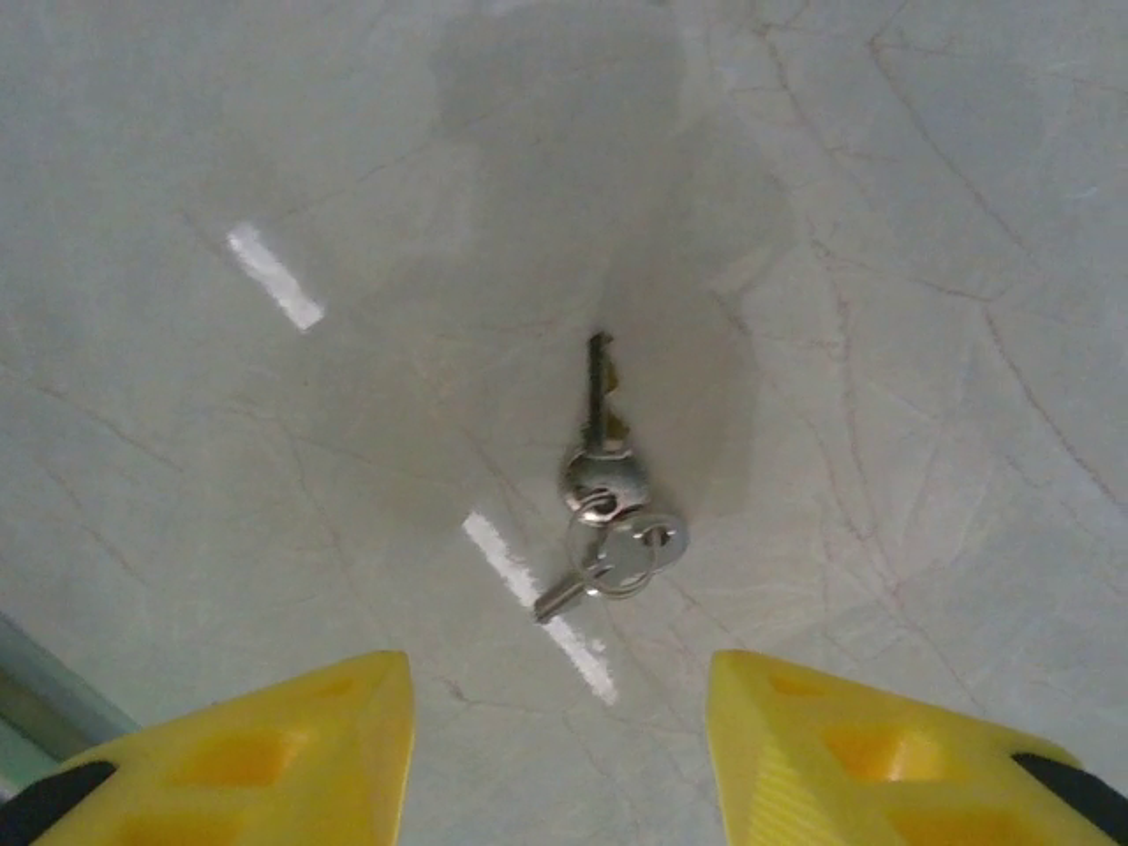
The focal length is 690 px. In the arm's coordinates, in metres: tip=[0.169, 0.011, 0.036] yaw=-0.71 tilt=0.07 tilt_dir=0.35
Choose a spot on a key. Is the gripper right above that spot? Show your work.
Key: pixel (605, 483)
Where the gripper would land: (553, 580)
Error right in the picture ≈ 0.008 m
Error up in the picture ≈ 0.019 m
Picture right, in the arm's axes = (cos(yaw), sin(yaw)) = (cos(-0.71), sin(-0.71)) = (0.758, -0.652)
Picture up, in the arm's axes = (-sin(yaw), cos(yaw)) = (0.652, 0.758)
Move = error right * picture right + error up * picture up = 0.008 * (0.758, -0.652) + 0.019 * (0.652, 0.758) = (0.018, 0.009) m
New position = tip + move = (0.169, 0.011) + (0.018, 0.009) = (0.187, 0.020) m
Distance to move = sqrt(0.018^2 + 0.009^2) = 0.02012 m
Lined up (within 0.02 m)? 0.02012 >= 0.02, so no
